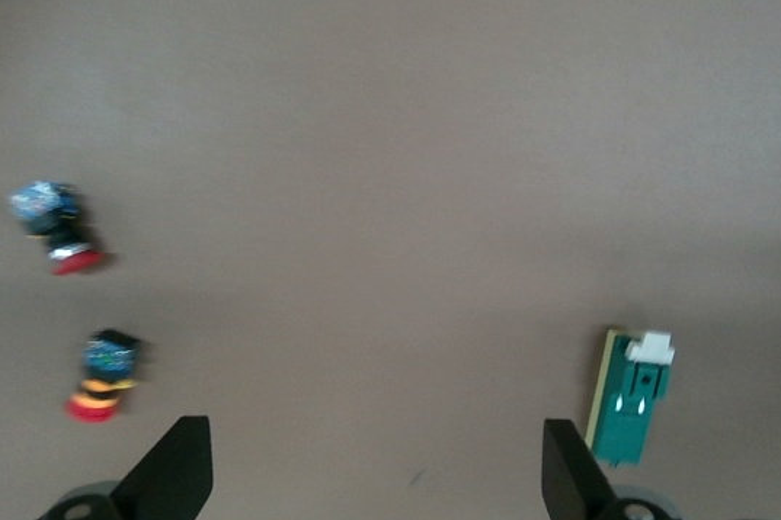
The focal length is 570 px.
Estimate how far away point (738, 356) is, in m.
0.55
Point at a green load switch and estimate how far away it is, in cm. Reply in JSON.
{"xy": [637, 358], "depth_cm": 48.9}
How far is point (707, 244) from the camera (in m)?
0.53
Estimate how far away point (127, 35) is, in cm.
47.5
